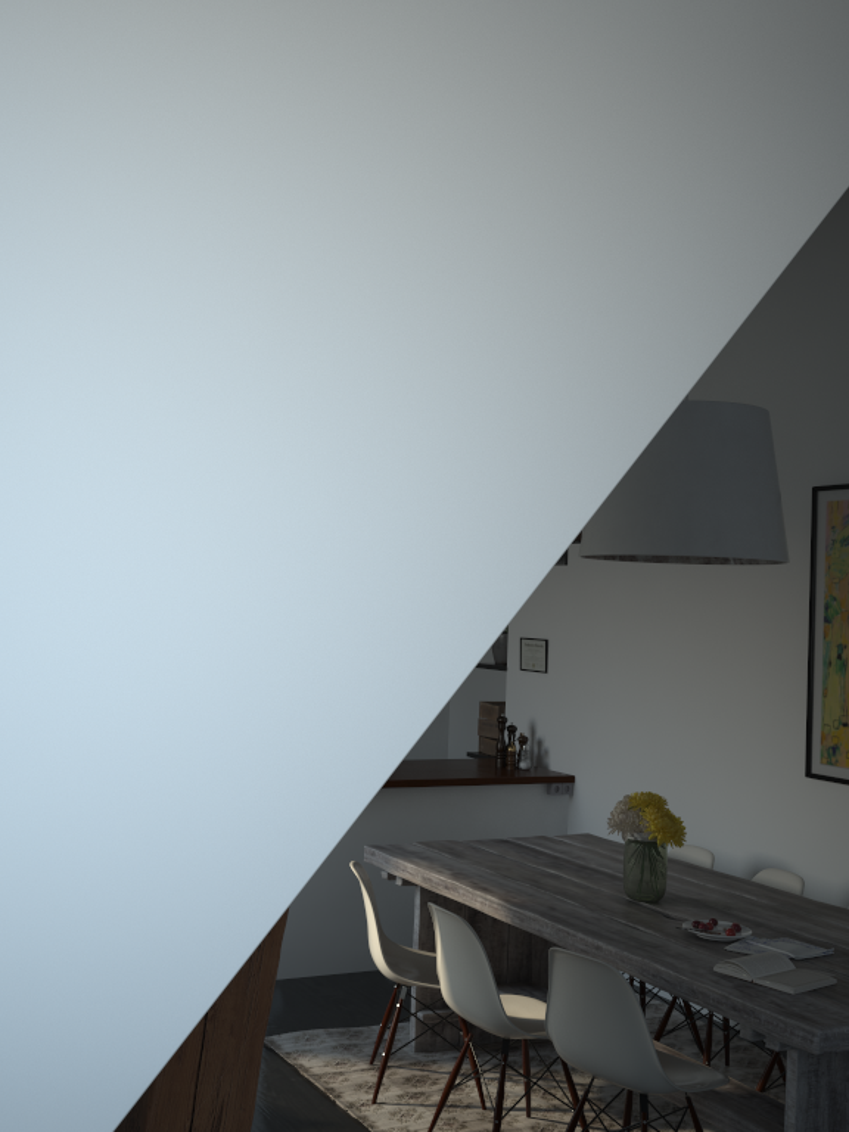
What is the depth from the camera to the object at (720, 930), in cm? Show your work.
Edge pixels: (681, 925), (751, 935)
Real size across the line of sight ≈ 21.8 cm
Apparent size = √((751 − 681)² + (935 − 925)²) = 71 px
Focal length ≈ 1310 px
Distance from the camera = focal length × real size ÷ apparent size = 1310 × 21.8 ÷ 71 = 402.2 cm
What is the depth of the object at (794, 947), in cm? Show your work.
Edge pixels: (746, 938), (824, 955)
Real size across the line of sight ≈ 23.8 cm
Apparent size = √((824 − 746)² + (955 − 938)²) = 80 px
Distance from the camera = focal length × real size ÷ apparent size = 1310 × 23.8 ÷ 80 = 389.7 cm
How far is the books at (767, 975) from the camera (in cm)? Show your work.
Edge pixels: (714, 966), (835, 982)
Real size across the line of sight ≈ 33.5 cm
Apparent size = √((835 − 714)² + (982 − 966)²) = 122 px
Distance from the camera = focal length × real size ÷ apparent size = 1310 × 33.5 ÷ 122 = 359.7 cm
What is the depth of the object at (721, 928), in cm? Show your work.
Edge pixels: (688, 927), (747, 933)
Real size across the line of sight ≈ 18.4 cm
Apparent size = √((747 − 688)² + (933 − 927)²) = 59 px
Distance from the camera = focal length × real size ÷ apparent size = 1310 × 18.4 ÷ 59 = 408.5 cm
